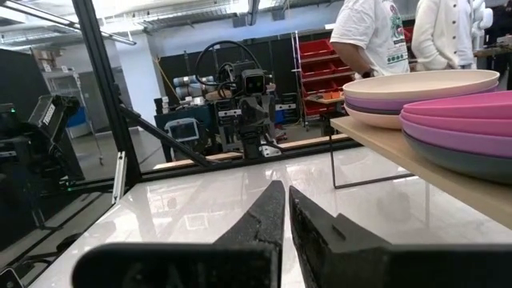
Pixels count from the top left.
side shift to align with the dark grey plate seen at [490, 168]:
5.6 in right.
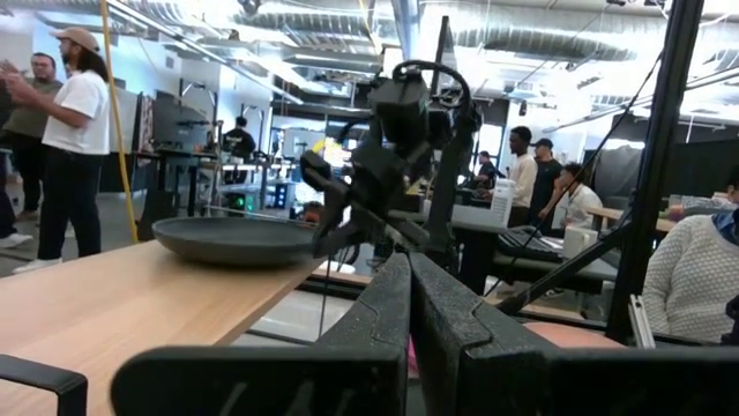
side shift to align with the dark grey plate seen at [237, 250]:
5.7 in left.
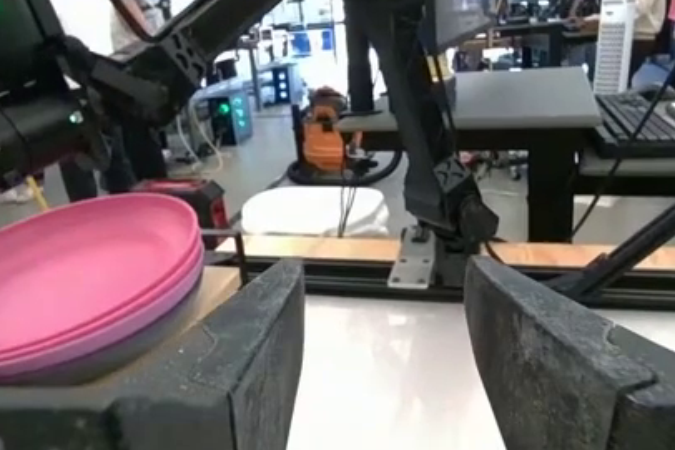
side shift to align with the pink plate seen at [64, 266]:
8.6 in left.
